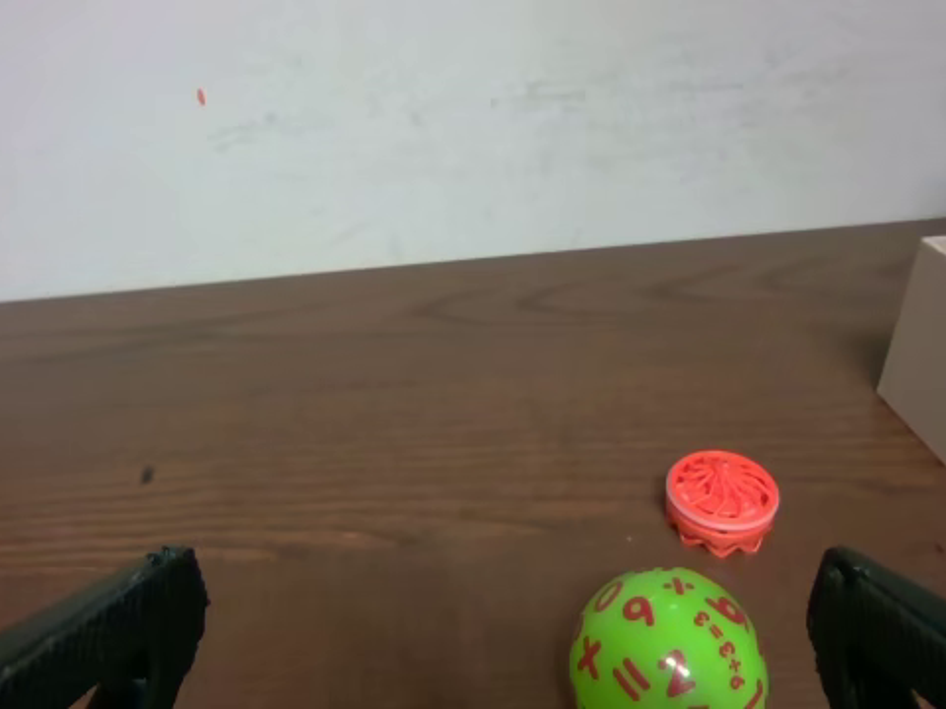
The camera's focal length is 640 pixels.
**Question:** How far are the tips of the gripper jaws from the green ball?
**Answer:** Around 12.8 cm, I'd say.

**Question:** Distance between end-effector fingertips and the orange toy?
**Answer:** It's 23.7 cm.

